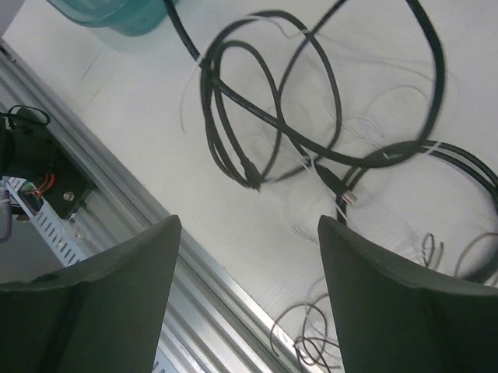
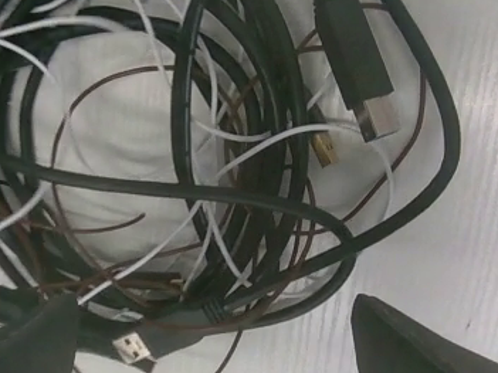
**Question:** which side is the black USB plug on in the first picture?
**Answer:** right

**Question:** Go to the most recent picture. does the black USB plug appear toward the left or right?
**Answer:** right

